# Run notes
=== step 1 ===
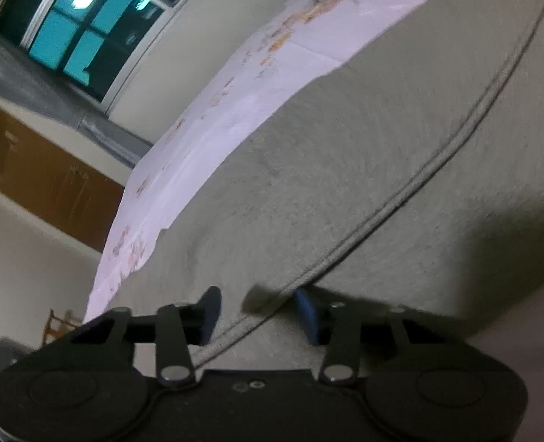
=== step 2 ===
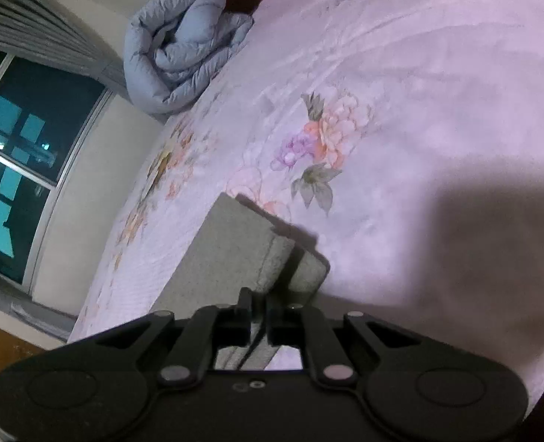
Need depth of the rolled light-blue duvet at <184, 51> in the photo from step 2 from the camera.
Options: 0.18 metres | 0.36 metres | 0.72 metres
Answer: 0.72 metres
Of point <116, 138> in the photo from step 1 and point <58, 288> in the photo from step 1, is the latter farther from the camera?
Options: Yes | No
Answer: Yes
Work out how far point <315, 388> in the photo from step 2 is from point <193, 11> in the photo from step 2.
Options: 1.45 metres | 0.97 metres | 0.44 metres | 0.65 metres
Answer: 0.97 metres
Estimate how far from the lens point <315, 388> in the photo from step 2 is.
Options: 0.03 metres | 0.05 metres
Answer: 0.05 metres
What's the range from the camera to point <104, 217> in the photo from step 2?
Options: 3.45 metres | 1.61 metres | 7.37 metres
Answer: 1.61 metres
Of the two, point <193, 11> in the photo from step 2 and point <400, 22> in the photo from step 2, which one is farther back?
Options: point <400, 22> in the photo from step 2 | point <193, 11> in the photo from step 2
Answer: point <193, 11> in the photo from step 2
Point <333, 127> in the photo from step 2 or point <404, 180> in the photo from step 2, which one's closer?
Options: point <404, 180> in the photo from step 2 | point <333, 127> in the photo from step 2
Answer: point <404, 180> in the photo from step 2
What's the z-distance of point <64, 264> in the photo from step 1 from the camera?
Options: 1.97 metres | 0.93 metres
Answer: 1.97 metres
